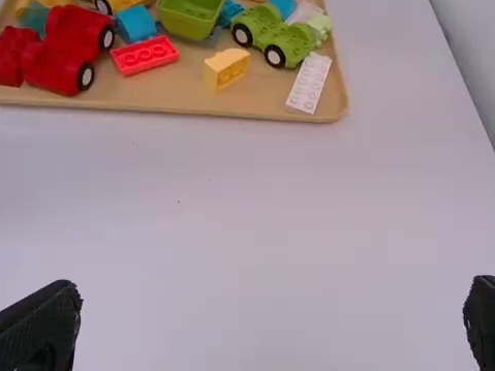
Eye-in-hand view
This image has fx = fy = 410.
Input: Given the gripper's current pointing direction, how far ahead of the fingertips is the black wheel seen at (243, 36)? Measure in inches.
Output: approx. 16.3 in
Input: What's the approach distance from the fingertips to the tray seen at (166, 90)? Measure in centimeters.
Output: approx. 33.8 cm
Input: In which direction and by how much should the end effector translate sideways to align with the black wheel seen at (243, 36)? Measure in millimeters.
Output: left by 37 mm
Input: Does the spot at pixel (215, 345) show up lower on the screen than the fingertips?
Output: yes
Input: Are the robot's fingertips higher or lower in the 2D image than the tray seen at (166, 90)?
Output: lower
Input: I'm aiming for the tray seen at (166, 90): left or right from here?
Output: left
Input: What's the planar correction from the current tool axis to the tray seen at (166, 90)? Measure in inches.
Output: left by 4.4 in; down by 2.1 in
